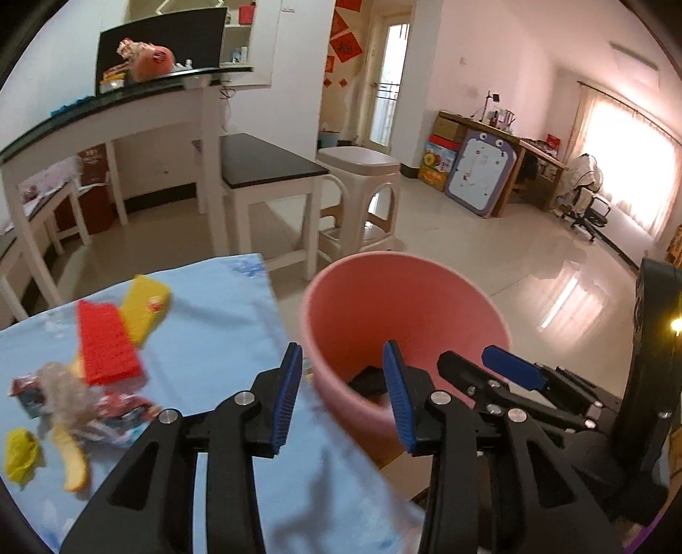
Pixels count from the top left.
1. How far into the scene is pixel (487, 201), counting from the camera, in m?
The depth is 1.869m.
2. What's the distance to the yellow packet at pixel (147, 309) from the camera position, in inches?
8.8in, roughly.
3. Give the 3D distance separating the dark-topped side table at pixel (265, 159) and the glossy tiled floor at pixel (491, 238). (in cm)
Around 161.6cm.
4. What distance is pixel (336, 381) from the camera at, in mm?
Roughly 183mm.
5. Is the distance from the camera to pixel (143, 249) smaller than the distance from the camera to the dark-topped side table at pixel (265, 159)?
No.
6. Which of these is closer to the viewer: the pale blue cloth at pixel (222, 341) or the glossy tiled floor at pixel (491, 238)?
The pale blue cloth is closer.
